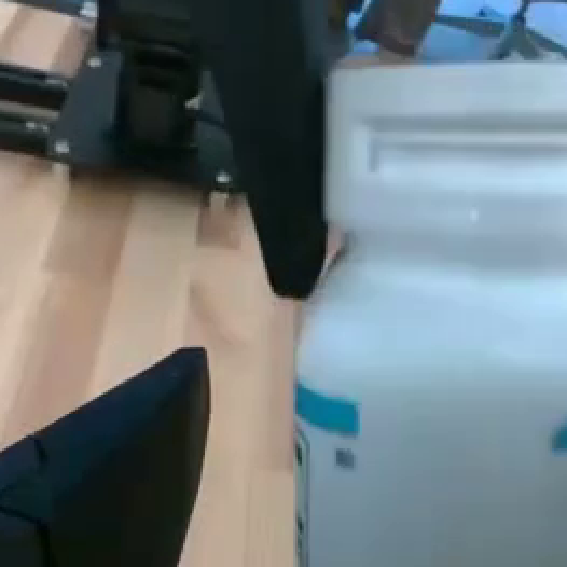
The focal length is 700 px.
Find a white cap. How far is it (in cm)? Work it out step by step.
Pixel: (496, 149)
Endpoints: (513, 236), (518, 63)
Size in the image = √((518 - 513)² + (236 - 63)²) = 173 px
Actual size ≈ 1.5 cm
Distance from the camera = focal length × actual size / size in the image = 700 × 1.5 / 173 = 6.1 cm
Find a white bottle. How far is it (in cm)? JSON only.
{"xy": [496, 393], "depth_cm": 6.6}
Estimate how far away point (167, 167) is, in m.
0.476
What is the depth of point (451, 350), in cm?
6.6
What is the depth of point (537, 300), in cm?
6.7
